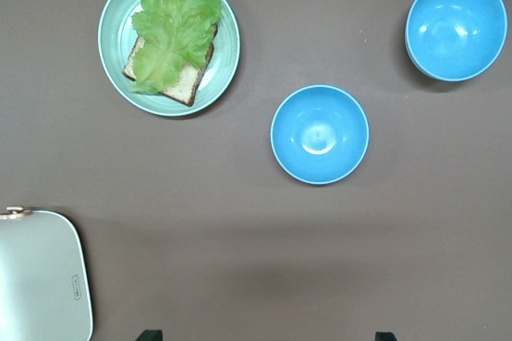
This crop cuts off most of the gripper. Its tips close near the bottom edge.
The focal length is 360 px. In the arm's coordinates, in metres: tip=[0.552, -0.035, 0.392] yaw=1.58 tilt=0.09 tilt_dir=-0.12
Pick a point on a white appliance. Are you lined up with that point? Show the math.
White appliance: pixel (42, 299)
Spot straight below the gripper: (289, 198)
Gap right in the image ≈ -0.320 m
Gap up in the image ≈ -0.108 m
Image right, in the arm's axes = (cos(yaw), sin(yaw)) = (cos(1.58), sin(1.58)) = (-0.009, 1.000)
Image up, in the arm's axes = (-sin(yaw), cos(yaw)) = (-1.000, -0.009)
Move = gap right × image right + gap up × image up = -0.320 × (-0.009, 1.000) + (-0.108) × (-1.000, -0.009) = (0.111, -0.319) m
New position = tip + move = (0.552, -0.035) + (0.111, -0.319) = (0.663, -0.354) m
Distance to move = √(0.111² + (-0.319)²) = 0.338 m
Lined up (within 0.02 m)? 0.338 ≥ 0.02, so no
